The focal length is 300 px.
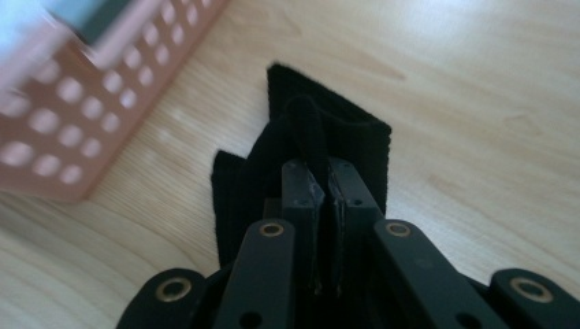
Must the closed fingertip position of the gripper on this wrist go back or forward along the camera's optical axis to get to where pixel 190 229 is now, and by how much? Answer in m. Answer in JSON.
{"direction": "forward", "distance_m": 0.043}

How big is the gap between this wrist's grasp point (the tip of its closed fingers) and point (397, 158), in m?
0.077

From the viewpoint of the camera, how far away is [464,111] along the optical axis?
17.7cm

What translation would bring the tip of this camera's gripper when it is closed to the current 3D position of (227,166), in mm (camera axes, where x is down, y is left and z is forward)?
(-5, 43, 52)

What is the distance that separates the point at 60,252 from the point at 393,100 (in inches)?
7.88

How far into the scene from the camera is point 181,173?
0.539 feet

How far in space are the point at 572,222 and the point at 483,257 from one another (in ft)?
0.178

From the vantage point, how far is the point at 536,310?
50 mm

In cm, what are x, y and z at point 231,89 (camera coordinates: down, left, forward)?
(-4.5, 3.5, 18.0)

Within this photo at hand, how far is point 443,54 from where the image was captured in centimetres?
18.9

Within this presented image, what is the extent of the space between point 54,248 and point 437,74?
0.779 feet

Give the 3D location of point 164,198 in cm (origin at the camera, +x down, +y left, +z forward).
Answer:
(1.8, 6.7, 16.0)

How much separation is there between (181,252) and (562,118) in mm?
232

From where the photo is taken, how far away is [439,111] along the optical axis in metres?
0.177

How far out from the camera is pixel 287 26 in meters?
0.193

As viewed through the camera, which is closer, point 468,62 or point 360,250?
point 360,250

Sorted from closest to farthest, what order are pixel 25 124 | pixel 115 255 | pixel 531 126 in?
pixel 25 124 < pixel 115 255 < pixel 531 126

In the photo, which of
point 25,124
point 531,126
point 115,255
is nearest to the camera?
point 25,124

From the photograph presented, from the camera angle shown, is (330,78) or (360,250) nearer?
(360,250)

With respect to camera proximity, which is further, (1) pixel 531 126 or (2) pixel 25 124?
(1) pixel 531 126

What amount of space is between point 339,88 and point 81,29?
5.12 inches

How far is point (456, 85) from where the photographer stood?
0.182 meters

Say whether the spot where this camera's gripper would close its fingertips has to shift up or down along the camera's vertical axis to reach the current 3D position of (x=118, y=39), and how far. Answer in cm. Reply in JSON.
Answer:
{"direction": "up", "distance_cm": 5.6}

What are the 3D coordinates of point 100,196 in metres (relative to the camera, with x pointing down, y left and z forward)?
(0.018, 0.102, 0.160)

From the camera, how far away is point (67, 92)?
0.116m

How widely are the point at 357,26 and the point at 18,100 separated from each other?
17.9cm

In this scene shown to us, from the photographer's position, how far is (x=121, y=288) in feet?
0.482
